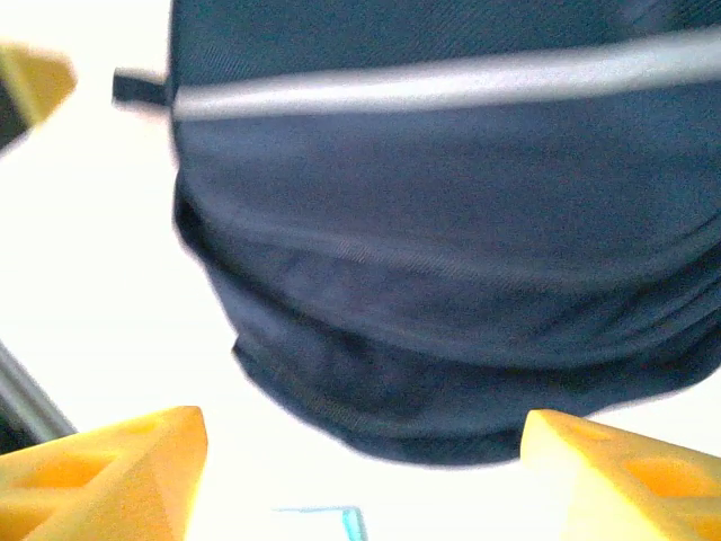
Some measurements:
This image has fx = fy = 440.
Measured from the camera, is point (122, 267) farther than point (310, 188)? (Y/N)
Answer:
Y.
Measured from the camera, is point (463, 502) farther than point (533, 306)? (Y/N)
Answer:
Y.
Measured from the camera, is point (124, 411) farther than point (657, 367)? (Y/N)
Answer:
Y.
What's the distance to point (613, 111) from the camera position? Report lengths in centimetres. No need to be exact.
Answer:
Point (613, 111) lies at roughly 14 cm from the camera.
Measure the straight-line distance from point (613, 111) to point (310, 188). Report lengths in centimetres. No need to be exact.
Answer:
Between point (613, 111) and point (310, 188), the distance is 11 cm.
